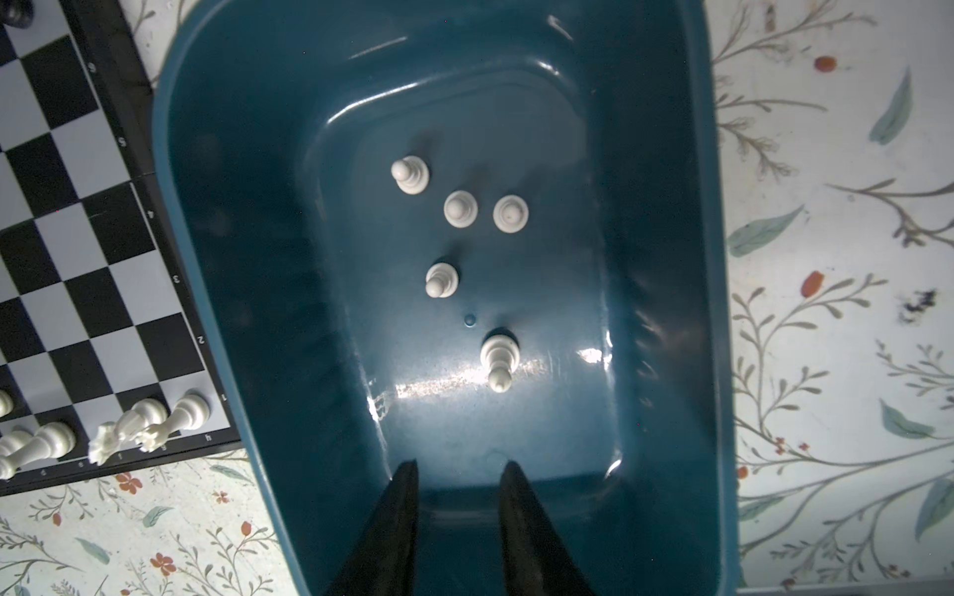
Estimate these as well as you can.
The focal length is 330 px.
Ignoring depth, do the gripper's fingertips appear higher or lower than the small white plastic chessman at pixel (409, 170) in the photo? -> lower
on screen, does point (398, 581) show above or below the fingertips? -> below
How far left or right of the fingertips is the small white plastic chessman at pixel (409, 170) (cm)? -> left by 2.0 centimetres
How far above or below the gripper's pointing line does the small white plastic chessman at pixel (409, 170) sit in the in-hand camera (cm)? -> up by 6.6 centimetres
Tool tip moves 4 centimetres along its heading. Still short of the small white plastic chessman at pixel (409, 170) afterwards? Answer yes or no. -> yes
